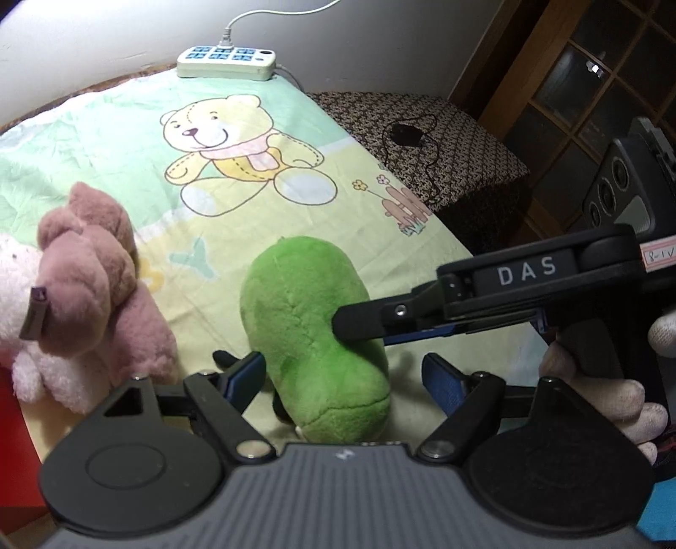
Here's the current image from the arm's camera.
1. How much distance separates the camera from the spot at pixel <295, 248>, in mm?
About 180 mm
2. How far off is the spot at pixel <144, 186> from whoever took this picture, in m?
About 0.26 m
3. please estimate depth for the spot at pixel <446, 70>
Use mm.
About 990 mm
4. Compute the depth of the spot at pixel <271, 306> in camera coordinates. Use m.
About 0.17 m
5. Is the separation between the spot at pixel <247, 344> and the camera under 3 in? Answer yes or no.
No
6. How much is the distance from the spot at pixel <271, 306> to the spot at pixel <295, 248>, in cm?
About 4 cm
